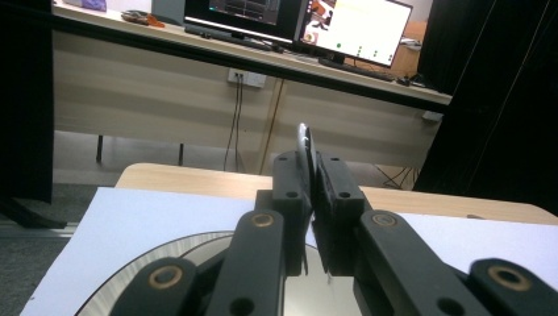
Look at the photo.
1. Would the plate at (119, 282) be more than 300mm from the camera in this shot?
no
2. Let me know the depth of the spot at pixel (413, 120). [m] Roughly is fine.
around 1.63m
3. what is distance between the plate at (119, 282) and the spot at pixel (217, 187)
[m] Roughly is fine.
around 0.21m
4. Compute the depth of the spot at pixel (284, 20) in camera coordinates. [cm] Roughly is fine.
around 152cm
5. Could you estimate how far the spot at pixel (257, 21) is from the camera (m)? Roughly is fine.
around 1.50m
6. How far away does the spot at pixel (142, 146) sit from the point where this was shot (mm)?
around 1674mm
